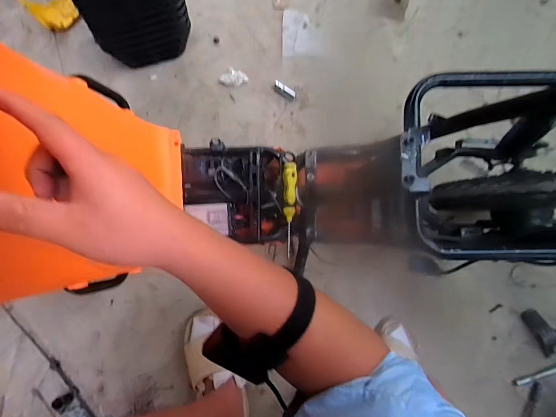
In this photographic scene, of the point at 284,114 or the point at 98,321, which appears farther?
the point at 284,114

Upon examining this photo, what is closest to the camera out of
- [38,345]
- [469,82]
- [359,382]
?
[359,382]

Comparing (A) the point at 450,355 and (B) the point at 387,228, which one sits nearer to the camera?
(B) the point at 387,228

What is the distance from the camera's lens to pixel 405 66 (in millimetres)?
1090

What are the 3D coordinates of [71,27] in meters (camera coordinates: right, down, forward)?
(-0.699, -0.615, 1.147)

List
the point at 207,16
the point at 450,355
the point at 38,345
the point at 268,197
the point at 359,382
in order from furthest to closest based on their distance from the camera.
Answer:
the point at 207,16, the point at 450,355, the point at 38,345, the point at 268,197, the point at 359,382

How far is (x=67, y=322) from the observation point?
86.9cm

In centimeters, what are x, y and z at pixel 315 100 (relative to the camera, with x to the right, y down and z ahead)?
(12.8, -36.7, 111.7)

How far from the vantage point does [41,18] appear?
3.622 feet

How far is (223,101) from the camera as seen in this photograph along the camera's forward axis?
1081mm

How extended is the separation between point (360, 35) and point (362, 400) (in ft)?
4.154

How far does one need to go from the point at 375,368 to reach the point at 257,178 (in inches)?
19.47

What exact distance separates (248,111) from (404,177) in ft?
2.632

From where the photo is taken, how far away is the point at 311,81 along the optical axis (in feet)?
3.834

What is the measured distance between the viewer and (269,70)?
111.4 centimetres

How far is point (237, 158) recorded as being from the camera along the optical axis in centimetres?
75.4

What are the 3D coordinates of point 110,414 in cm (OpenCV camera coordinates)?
(-40.0, 49.5, 81.0)

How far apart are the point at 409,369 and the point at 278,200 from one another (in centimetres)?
47.2

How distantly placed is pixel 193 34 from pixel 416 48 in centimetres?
76.3

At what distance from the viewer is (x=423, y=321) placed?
3.182ft

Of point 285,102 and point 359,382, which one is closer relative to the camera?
point 359,382

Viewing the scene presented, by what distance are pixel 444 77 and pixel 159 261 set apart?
1.147 ft

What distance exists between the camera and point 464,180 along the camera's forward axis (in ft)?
2.260
